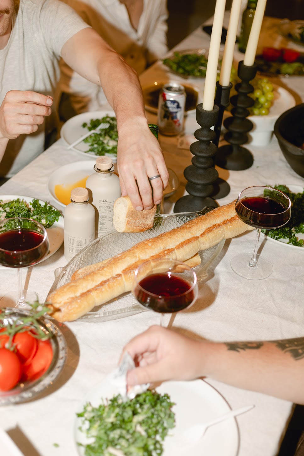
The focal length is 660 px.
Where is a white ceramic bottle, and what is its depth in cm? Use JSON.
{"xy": [103, 194], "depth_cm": 122.1}
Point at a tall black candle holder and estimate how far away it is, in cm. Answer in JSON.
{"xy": [239, 124], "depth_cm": 149.6}
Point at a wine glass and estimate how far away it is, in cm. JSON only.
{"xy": [259, 217], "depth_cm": 117.6}
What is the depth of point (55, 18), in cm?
153.4
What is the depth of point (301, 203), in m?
1.375
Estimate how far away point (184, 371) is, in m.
0.997
